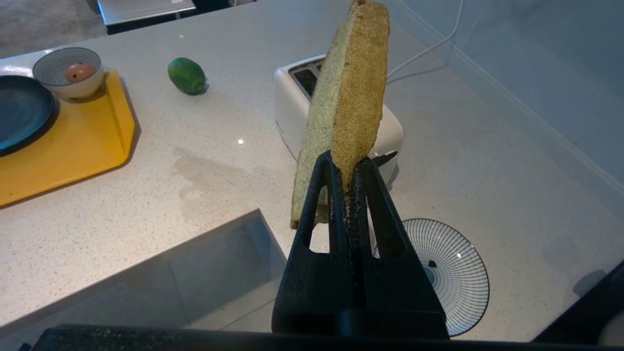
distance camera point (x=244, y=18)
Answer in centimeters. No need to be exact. approximately 84 centimeters
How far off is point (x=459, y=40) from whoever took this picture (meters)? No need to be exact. approximately 0.76 meters
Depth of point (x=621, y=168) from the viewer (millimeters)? approximately 582 millimeters
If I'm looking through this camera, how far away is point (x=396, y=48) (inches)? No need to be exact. approximately 32 inches
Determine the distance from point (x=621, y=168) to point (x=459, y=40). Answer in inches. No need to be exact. approximately 17 inches
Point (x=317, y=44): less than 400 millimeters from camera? no
